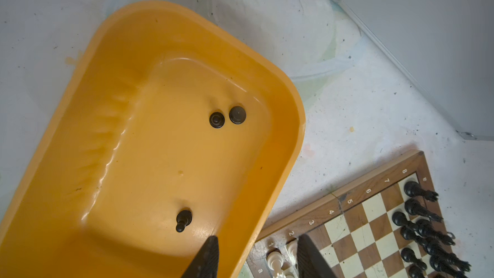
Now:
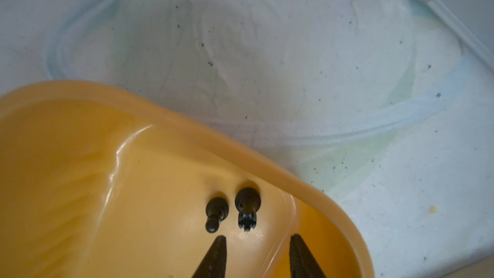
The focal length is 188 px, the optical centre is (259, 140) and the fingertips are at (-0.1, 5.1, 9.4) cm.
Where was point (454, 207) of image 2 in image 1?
[363, 128]
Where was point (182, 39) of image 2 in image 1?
[199, 9]
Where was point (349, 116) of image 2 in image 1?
[300, 65]
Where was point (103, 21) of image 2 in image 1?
out of view
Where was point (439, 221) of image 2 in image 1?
[356, 137]
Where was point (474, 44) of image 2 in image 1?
[365, 29]
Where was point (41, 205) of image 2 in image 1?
[110, 91]
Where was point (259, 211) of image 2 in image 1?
[245, 122]
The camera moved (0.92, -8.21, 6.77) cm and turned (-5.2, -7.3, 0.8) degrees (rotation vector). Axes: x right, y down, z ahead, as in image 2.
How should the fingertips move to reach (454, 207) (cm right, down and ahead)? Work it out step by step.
Match in image 1: (363, 128)
Lens distortion: small
Without the rotation = (363, 128) rotated by (5.2, 7.3, -0.8) degrees = (398, 107)
Parallax in y = 107 − 207 = -100 px
Pixels from centre = 107 − 140 = -33 px
Depth = (focal length × move down − pixels from centre × move ahead) ÷ parallax = (188 × (-8.21) − (-33) × 6.77) ÷ (-100) = (-1543.48 − (-223.41)) ÷ (-100) = -1320.07 ÷ (-100) = 13.2 cm
Right of the camera ≈ 13.7 cm
Down from the camera ≈ 4.4 cm
Offset = (right, down, depth) − fingertips = (13.7, 4.4, 13.2) − (-0.1, 5.1, 9.4) = (13.8, -0.7, 3.8) cm
Between the fingers? no
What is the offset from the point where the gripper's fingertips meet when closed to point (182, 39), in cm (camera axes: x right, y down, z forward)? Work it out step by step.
Match in image 1: (199, 9)
Lens distortion: small, but non-square pixels can throw off triangulation
Estimated depth ≈ 11.8 cm
Right of the camera ≈ -4.8 cm
Down from the camera ≈ -5.9 cm
Offset = (right, down, depth) − fingertips = (-4.8, -5.9, 11.8) − (-0.1, 5.1, 9.4) = (-4.7, -11.0, 2.4) cm
Between the fingers? no
